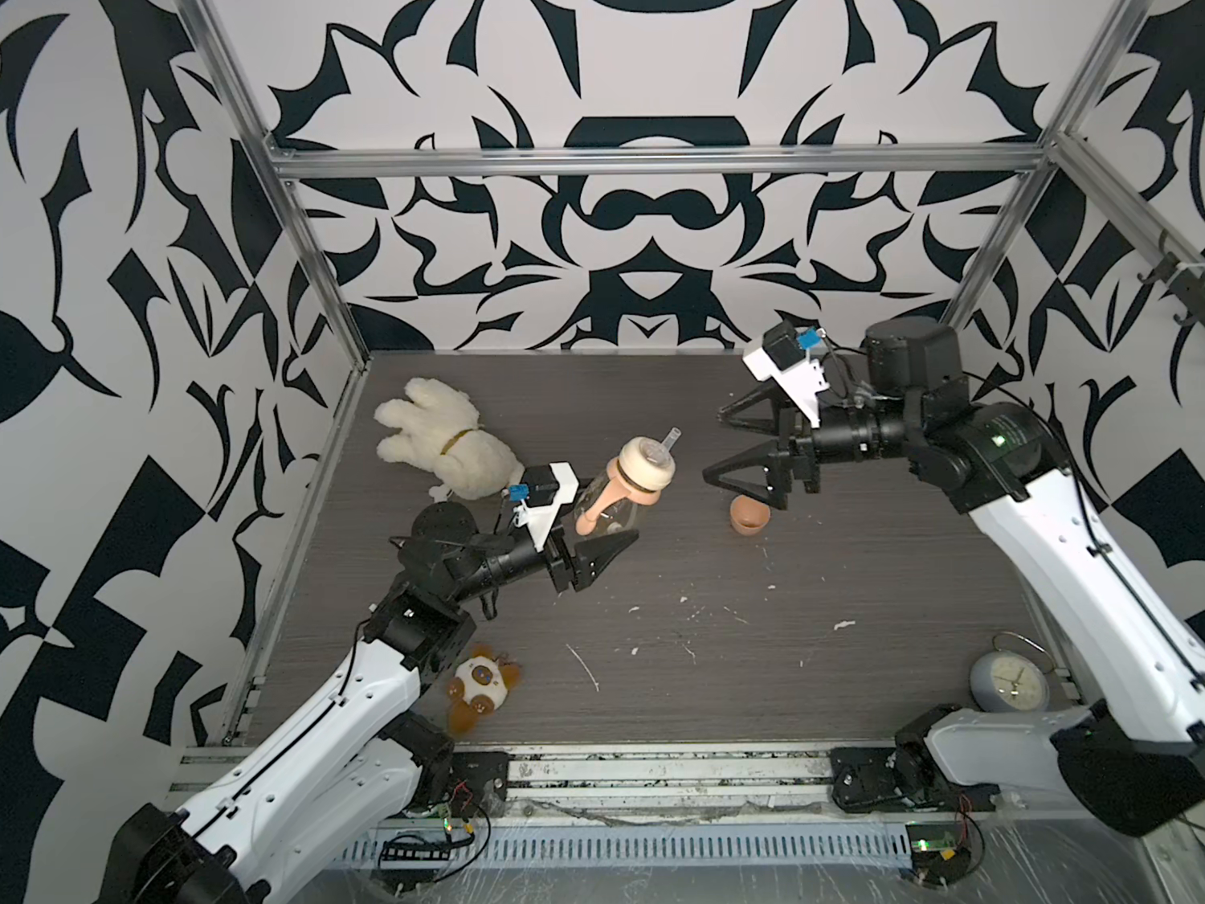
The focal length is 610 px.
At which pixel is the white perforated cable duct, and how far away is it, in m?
(697, 846), 0.719 m
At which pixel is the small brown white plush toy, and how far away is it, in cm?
(481, 685), 80.5 cm
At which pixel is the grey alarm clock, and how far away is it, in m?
(997, 675), 0.806 m
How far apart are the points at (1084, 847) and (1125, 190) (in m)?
0.819
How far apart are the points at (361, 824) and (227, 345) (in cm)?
64.7
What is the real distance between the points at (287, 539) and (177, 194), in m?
0.551
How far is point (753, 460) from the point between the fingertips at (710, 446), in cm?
8.1
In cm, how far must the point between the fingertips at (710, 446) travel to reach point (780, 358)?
12.2
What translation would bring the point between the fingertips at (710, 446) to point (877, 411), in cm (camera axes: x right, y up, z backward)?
13.9, 3.4, 6.5
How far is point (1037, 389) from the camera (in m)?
0.980
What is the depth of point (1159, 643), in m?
0.401
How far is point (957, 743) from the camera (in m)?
0.613
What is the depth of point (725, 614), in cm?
90.2
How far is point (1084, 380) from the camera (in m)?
0.876
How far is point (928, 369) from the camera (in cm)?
47.9
